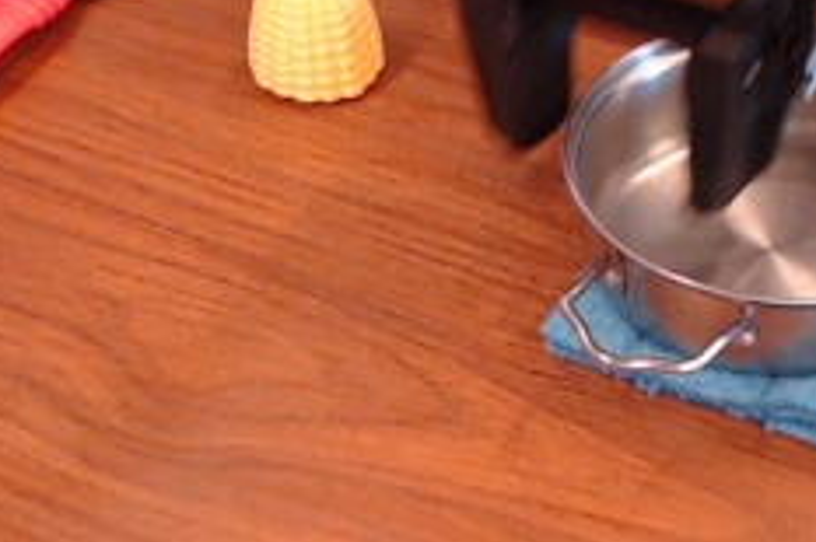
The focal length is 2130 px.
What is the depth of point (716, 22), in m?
0.462
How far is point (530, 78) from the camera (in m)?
0.516
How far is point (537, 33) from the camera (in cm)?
51.3
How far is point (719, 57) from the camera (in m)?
0.462
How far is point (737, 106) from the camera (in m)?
0.467
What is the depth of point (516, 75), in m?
0.510
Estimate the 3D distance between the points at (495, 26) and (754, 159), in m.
0.068
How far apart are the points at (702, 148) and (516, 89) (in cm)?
5.5
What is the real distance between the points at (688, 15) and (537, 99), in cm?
5.9
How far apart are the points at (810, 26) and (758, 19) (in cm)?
1.1
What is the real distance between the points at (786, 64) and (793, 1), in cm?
1.5
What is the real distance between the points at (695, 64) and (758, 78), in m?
0.014
